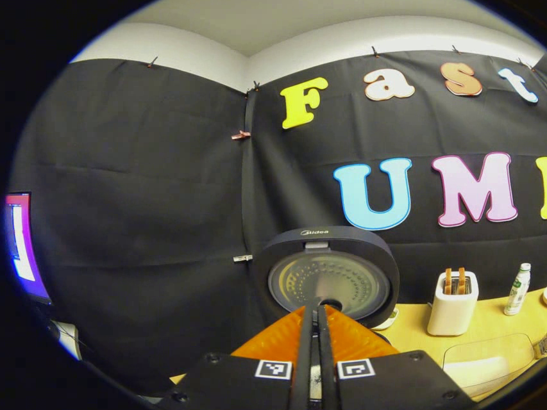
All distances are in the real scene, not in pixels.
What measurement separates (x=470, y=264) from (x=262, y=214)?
39.40 inches

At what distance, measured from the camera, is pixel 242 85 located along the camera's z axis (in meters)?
1.329

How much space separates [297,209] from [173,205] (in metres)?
0.554

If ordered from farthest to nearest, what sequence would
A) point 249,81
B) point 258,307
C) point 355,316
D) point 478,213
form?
1. point 249,81
2. point 258,307
3. point 478,213
4. point 355,316

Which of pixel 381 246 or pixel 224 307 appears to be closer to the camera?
pixel 381 246

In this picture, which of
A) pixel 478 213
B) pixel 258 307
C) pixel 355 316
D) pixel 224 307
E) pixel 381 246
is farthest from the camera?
pixel 258 307

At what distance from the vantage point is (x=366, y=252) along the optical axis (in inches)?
9.53

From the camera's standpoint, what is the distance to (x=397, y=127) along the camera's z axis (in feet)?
2.277

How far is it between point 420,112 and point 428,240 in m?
0.624

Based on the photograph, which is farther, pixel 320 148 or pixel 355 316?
pixel 320 148

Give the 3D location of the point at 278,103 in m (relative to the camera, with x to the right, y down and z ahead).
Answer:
(0.004, -0.671, 1.063)

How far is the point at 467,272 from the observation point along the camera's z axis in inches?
15.51

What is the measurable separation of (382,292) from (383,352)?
25.6cm

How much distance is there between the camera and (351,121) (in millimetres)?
815

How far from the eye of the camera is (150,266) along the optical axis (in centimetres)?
67.0

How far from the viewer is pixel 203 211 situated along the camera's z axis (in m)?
0.913

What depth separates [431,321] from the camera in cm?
35.7

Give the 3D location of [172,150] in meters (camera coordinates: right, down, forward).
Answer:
(-0.473, -0.277, 0.828)

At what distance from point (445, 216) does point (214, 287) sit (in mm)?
1043

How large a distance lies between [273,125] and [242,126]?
22.6cm

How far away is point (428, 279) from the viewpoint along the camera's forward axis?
0.578 meters

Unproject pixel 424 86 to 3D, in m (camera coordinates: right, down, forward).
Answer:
(0.652, -0.644, 0.595)

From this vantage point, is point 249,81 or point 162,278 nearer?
point 162,278
